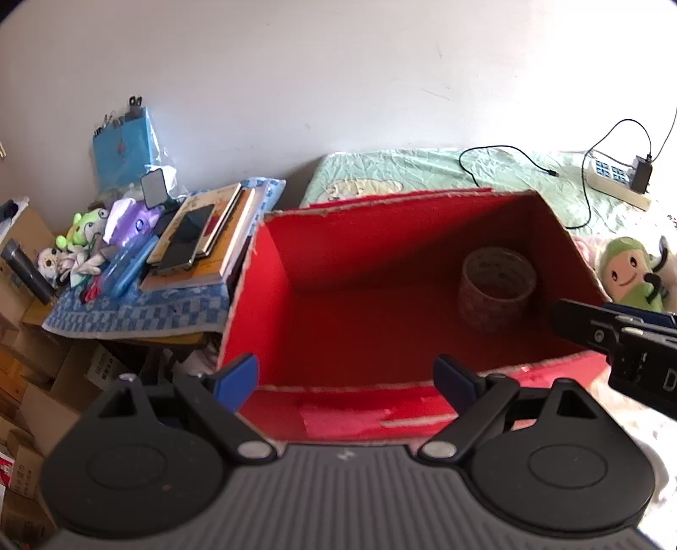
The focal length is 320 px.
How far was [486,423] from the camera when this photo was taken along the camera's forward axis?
0.068m

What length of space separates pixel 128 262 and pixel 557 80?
942 mm

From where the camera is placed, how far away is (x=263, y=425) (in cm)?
22.8

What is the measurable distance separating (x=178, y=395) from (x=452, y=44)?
0.668 metres

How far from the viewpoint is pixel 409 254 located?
34.4 centimetres

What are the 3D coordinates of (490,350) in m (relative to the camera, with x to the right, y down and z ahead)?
(0.146, 0.072, 0.299)

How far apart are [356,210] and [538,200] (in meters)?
0.189

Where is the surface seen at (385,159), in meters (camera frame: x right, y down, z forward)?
(0.075, -0.252, 0.618)

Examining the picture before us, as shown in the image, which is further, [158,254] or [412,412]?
[158,254]

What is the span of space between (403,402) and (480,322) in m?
0.166

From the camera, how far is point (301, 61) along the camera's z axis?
519 mm

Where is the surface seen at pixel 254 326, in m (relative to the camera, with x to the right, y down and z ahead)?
(-0.081, 0.039, 0.259)

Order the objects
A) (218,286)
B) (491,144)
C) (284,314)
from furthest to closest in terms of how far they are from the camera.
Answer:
(491,144) > (218,286) > (284,314)

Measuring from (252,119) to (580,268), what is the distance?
2.235 feet

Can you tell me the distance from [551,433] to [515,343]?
0.270m

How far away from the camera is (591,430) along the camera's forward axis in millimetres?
55

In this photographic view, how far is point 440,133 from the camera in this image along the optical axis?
60.8cm

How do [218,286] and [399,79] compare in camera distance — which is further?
[399,79]

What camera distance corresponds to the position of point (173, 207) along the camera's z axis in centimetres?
65.5

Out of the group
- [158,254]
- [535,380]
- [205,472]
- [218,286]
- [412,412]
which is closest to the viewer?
[205,472]

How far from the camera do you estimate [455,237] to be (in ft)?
1.067

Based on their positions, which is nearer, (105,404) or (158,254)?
(105,404)

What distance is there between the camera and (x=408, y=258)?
34.7 cm
